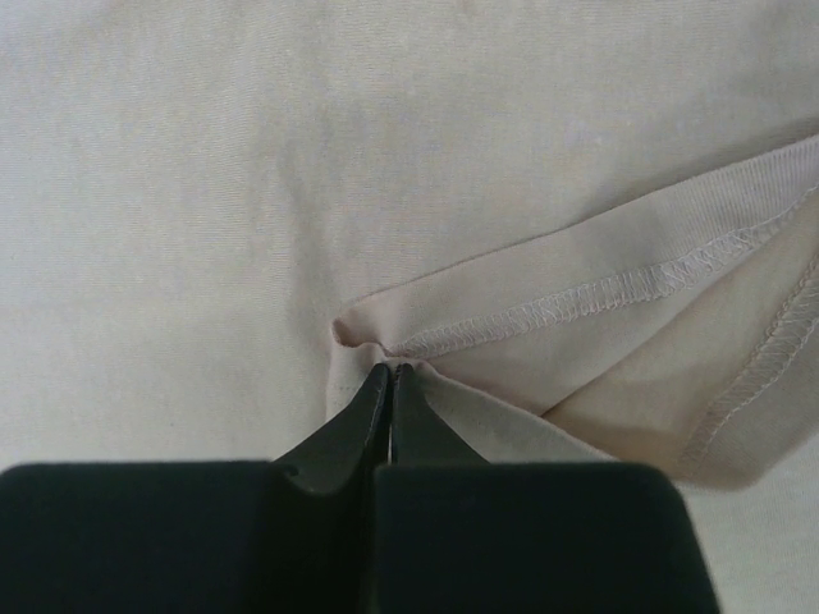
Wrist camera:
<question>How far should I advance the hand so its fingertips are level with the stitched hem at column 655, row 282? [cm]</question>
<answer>Approximately 0.9 centimetres.</answer>
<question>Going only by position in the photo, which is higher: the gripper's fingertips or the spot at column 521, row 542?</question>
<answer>The gripper's fingertips are higher in the photo.</answer>
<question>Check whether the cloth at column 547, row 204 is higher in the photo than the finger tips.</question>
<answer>Yes.</answer>
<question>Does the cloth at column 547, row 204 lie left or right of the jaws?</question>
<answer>Right, no doubt.</answer>
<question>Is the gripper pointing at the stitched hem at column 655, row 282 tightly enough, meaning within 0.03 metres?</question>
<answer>No</answer>
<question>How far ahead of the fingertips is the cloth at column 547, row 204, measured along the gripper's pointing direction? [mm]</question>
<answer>Roughly 27 millimetres.</answer>
